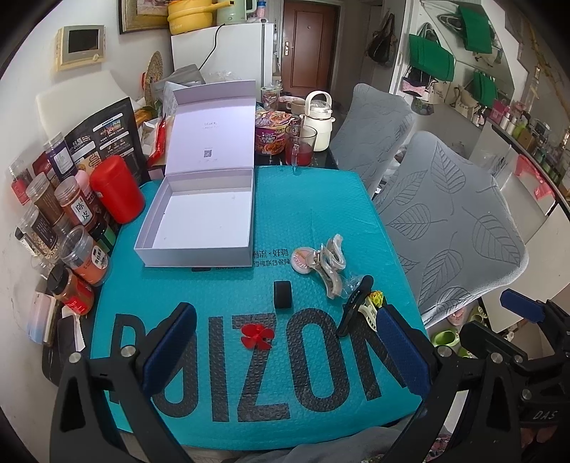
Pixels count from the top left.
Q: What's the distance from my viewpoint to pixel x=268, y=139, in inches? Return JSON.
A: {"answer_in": 23.2}
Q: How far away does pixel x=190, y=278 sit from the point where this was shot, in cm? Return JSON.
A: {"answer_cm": 37.1}
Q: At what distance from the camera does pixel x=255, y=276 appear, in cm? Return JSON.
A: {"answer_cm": 38.2}
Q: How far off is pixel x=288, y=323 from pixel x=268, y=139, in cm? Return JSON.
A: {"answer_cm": 50.3}
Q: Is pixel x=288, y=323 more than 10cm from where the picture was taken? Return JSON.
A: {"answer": true}
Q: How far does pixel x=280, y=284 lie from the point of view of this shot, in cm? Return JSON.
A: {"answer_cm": 33.1}
